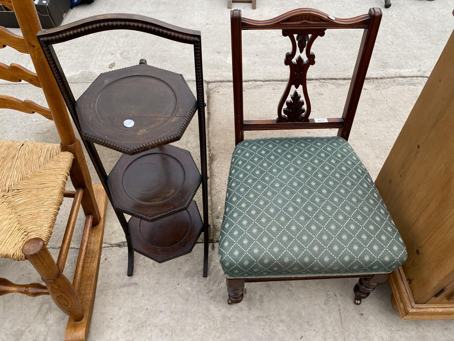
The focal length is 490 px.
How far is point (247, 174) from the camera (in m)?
1.33
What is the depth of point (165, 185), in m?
1.34
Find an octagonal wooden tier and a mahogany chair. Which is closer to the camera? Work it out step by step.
Octagonal wooden tier: at (138, 106), depth ≈ 115.3 cm
Mahogany chair: at (303, 178), depth ≈ 130.3 cm
Depths: 115.3 < 130.3
Answer: octagonal wooden tier
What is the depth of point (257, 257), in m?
1.19
